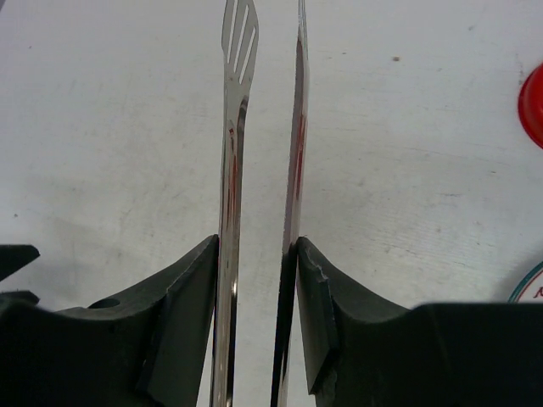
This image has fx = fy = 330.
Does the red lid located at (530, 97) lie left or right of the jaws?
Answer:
Right
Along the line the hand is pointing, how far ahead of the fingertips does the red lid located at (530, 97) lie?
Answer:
0.168m
